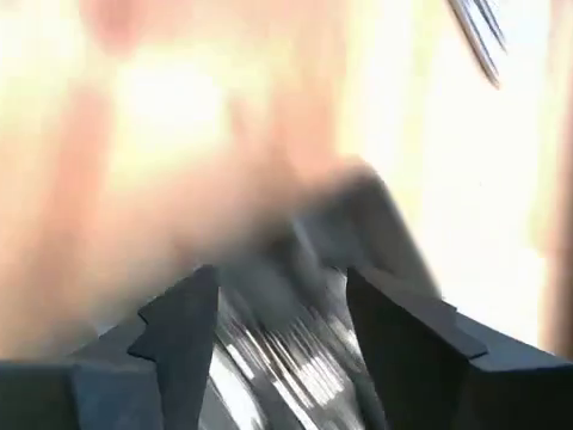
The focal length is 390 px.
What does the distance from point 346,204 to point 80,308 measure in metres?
0.19

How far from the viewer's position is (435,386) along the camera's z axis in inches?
2.69

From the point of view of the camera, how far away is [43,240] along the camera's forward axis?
22.5 centimetres

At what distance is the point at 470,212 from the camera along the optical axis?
30.9 cm

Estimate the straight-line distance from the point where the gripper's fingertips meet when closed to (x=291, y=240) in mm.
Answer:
158

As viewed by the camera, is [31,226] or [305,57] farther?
[305,57]

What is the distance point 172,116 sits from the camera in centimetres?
25.2

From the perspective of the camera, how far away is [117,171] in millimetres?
239

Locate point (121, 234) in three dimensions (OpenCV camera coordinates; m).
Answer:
(-0.105, 0.013, 0.237)

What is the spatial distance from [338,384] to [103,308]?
163 millimetres

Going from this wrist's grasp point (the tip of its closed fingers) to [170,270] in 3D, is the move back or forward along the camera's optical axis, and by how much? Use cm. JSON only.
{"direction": "forward", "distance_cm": 13.5}

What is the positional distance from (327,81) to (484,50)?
0.14 m

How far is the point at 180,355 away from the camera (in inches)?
2.46

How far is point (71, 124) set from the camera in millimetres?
233

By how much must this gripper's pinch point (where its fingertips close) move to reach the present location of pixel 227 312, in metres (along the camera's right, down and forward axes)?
(-0.039, 0.044, 0.138)

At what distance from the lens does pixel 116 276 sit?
23.5 cm

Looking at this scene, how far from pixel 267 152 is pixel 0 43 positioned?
18.3cm

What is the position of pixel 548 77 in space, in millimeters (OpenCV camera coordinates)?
(216, -114, 339)

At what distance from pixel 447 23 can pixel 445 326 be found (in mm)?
312

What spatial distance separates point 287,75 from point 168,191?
0.12m

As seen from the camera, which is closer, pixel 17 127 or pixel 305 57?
pixel 17 127

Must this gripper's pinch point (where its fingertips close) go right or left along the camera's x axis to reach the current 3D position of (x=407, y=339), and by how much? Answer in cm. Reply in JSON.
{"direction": "right", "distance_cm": 2.3}

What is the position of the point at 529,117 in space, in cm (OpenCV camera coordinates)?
(19.6, -7.9, 33.1)

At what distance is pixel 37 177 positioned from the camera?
8.89 inches
